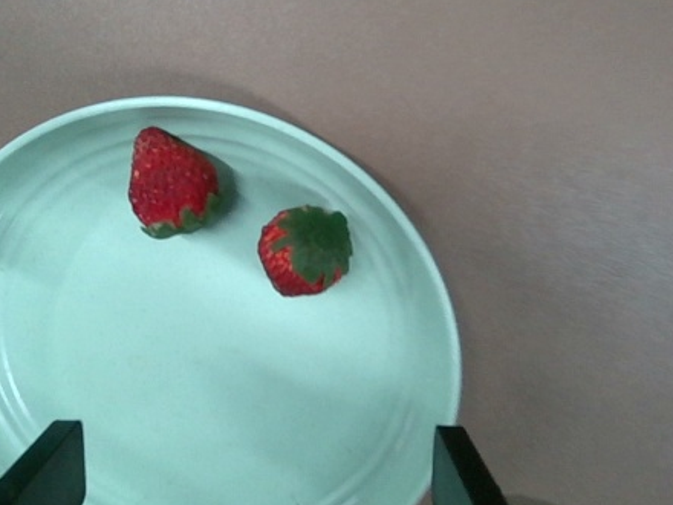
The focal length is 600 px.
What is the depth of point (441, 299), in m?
0.20
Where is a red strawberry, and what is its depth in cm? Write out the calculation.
Pixel: (303, 244)
Edge pixels: (261, 257), (350, 242)
Size in pixels = sqrt((350 - 261)^2 + (257 - 242)^2) = 90 px
Physical size: about 3.1 cm
Distance = focal length * physical size / size in pixels = 600 * 3.1 / 90 = 20.7 cm
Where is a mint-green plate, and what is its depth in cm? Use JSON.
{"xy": [259, 423], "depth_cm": 23.9}
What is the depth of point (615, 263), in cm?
21.8
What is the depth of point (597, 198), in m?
0.21
